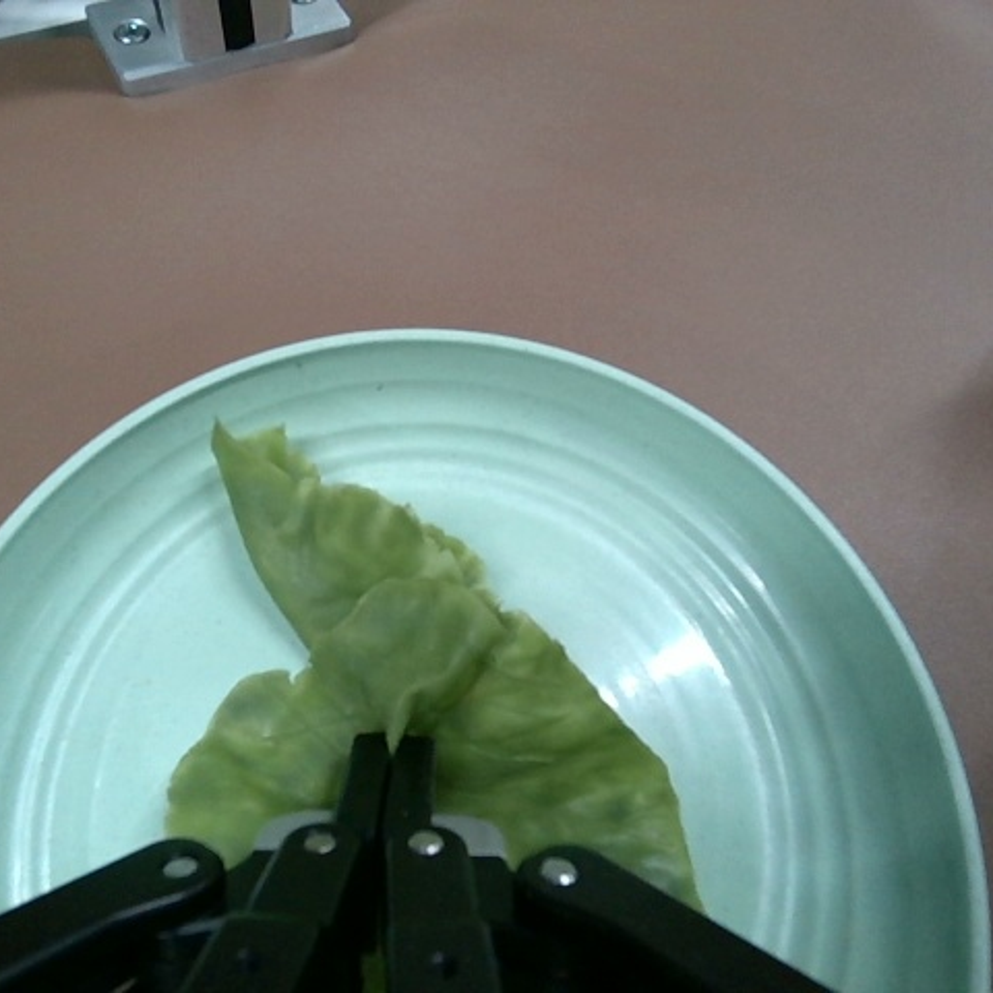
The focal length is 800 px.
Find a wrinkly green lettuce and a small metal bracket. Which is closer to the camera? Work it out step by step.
Wrinkly green lettuce: at (416, 652), depth ≈ 15.3 cm
Small metal bracket: at (162, 46), depth ≈ 25.9 cm
Depths: 15.3 < 25.9
Closer to the camera: wrinkly green lettuce
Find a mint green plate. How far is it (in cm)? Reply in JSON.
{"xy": [691, 580], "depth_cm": 18.0}
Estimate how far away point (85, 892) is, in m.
0.104
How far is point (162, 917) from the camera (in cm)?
10.3
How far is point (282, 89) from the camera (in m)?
0.263
